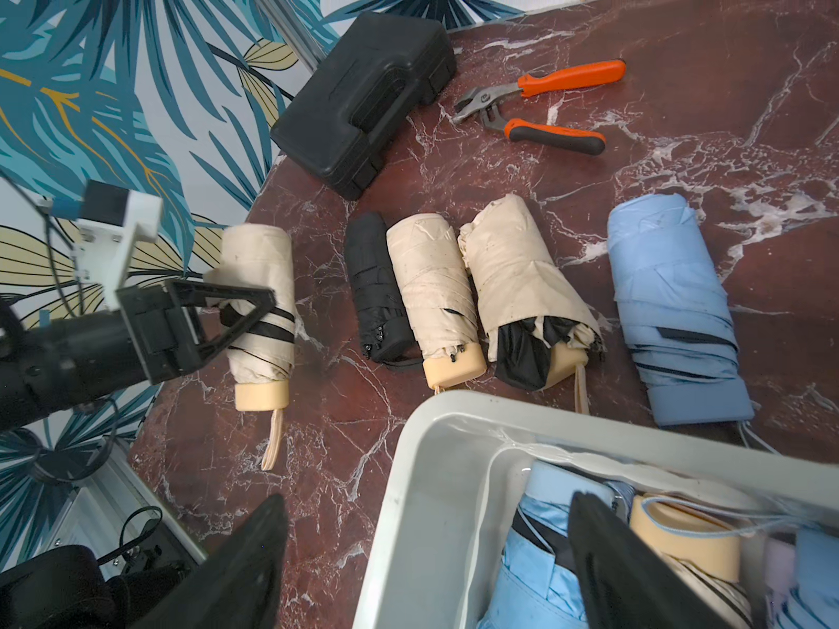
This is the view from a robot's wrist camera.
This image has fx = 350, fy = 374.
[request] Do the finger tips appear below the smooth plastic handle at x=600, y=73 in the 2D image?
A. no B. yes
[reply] B
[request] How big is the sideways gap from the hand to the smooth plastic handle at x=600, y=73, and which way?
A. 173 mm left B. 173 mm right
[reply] B
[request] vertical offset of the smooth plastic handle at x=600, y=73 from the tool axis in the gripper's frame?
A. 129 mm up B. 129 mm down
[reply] A
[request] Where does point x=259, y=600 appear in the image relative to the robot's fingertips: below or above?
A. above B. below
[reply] B
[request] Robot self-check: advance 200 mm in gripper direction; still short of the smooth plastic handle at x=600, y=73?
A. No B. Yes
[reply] B
